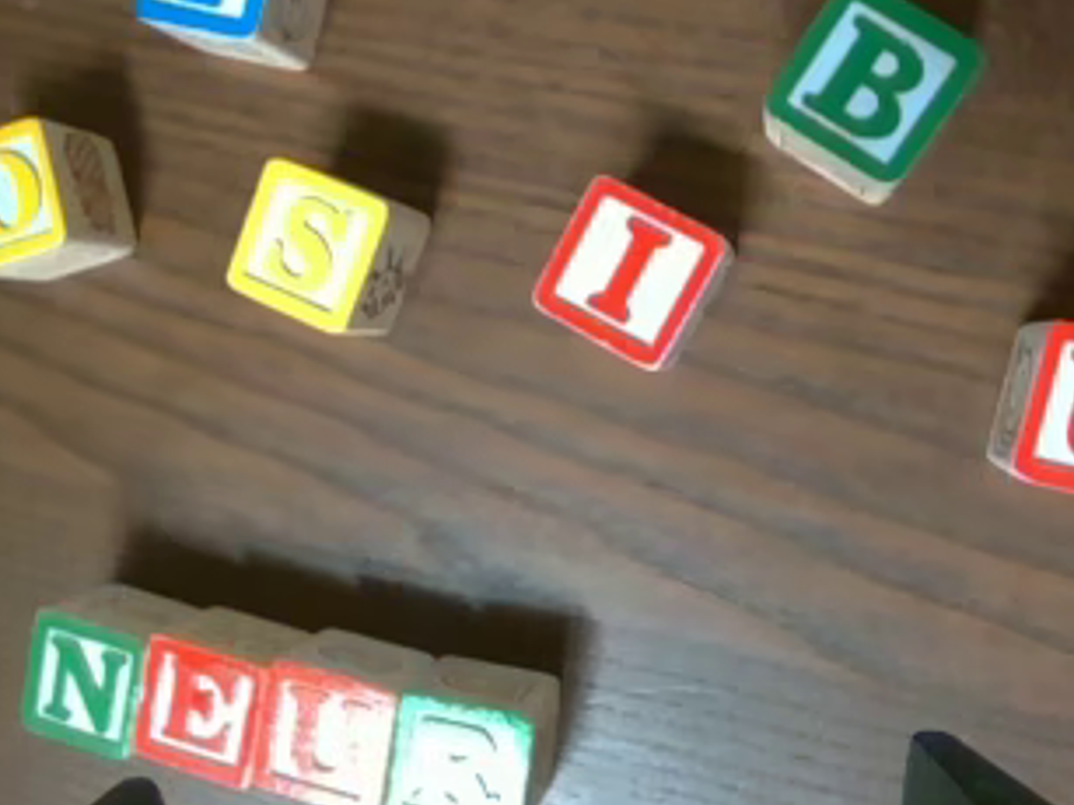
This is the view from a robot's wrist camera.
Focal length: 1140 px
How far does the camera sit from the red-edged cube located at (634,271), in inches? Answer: About 9 in
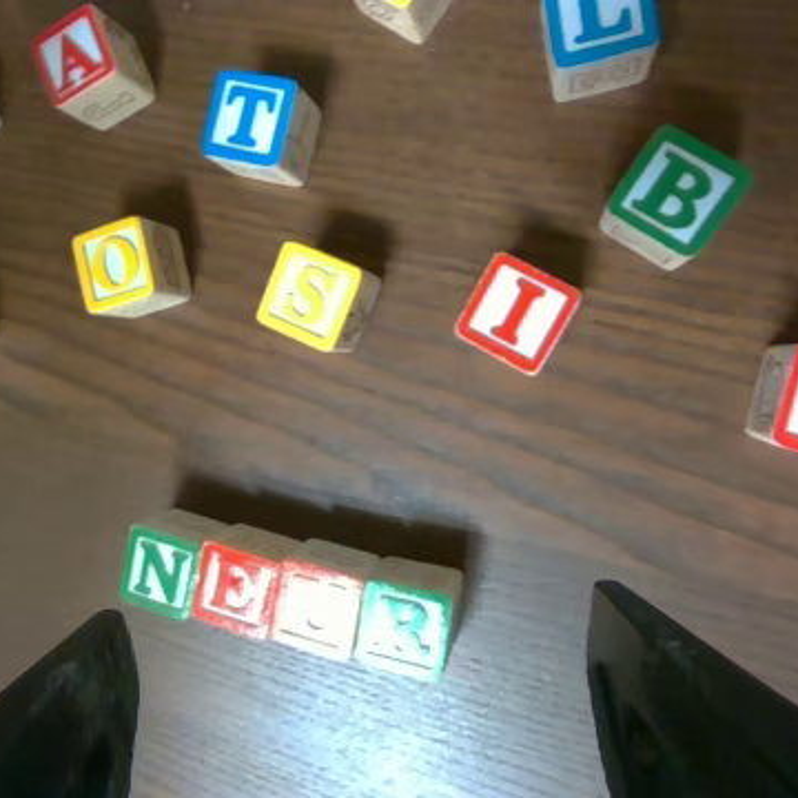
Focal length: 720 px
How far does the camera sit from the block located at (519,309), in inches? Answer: About 9 in
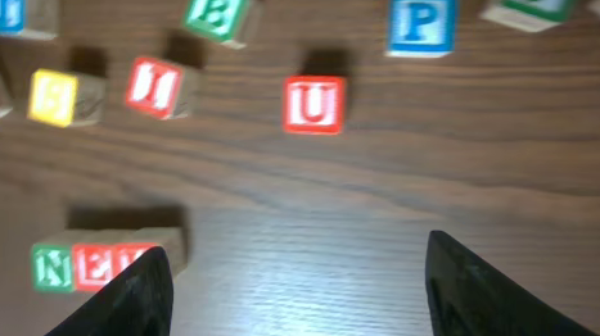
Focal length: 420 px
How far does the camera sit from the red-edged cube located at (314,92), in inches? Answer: About 9 in
